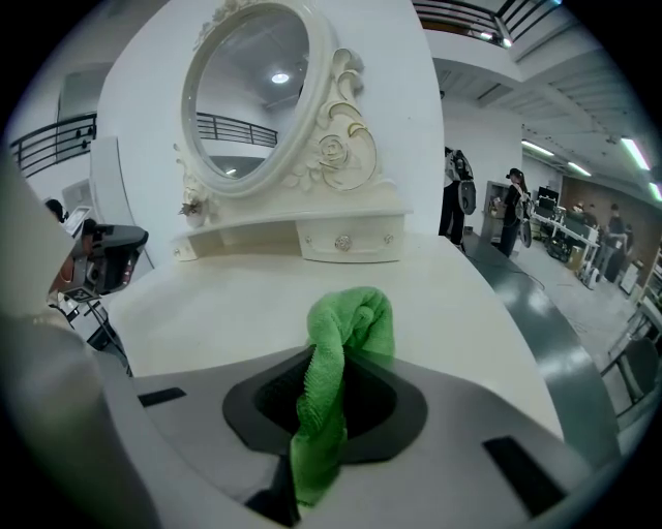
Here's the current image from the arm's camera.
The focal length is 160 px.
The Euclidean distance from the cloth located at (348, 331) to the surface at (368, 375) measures 34 millimetres.
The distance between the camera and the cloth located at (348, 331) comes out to 100 millimetres.
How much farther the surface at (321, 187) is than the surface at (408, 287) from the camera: 131 millimetres.
